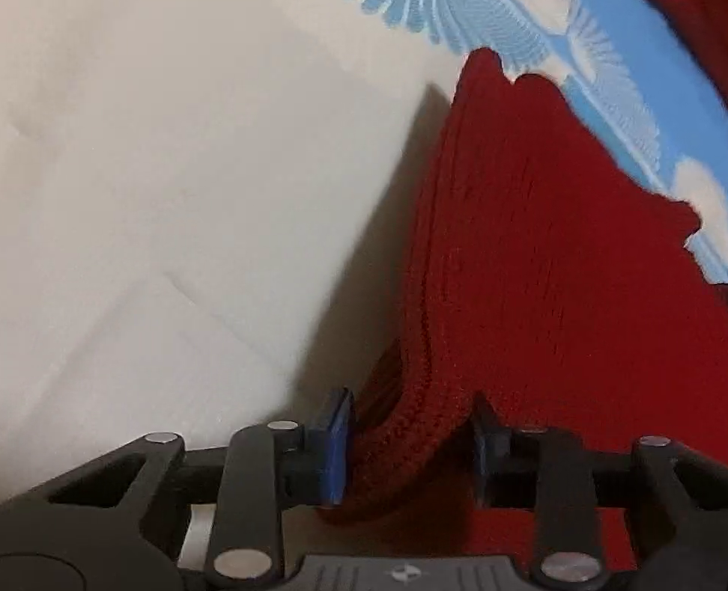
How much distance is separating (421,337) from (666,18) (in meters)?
0.819

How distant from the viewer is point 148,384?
0.563 ft

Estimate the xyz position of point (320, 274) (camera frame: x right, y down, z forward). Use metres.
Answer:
(-0.017, -0.008, 0.221)

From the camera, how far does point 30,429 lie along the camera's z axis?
0.146 m

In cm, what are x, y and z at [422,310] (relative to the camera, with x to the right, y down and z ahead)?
(1.8, 0.4, 17.1)

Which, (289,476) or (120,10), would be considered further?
(120,10)

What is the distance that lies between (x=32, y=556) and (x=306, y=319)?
0.514ft

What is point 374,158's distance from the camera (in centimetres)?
25.7

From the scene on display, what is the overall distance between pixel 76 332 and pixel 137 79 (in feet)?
0.344

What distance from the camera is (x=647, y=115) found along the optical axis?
0.487 meters

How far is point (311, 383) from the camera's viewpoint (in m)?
0.204

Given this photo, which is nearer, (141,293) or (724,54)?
(141,293)

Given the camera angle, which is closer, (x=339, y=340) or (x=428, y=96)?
(x=339, y=340)

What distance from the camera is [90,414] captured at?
0.518 feet

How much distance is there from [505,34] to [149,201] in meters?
0.300

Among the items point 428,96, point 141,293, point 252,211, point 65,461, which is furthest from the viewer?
point 428,96

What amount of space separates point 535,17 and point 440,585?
46.6cm

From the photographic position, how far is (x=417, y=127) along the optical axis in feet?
0.923

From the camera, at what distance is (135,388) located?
0.553ft

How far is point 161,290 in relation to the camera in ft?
0.604

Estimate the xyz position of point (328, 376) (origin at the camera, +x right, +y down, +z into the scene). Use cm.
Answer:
(-1.3, 3.0, 20.9)

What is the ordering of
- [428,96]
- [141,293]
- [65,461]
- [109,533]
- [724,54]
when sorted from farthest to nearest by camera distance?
[724,54]
[428,96]
[141,293]
[65,461]
[109,533]

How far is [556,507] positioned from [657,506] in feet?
0.054
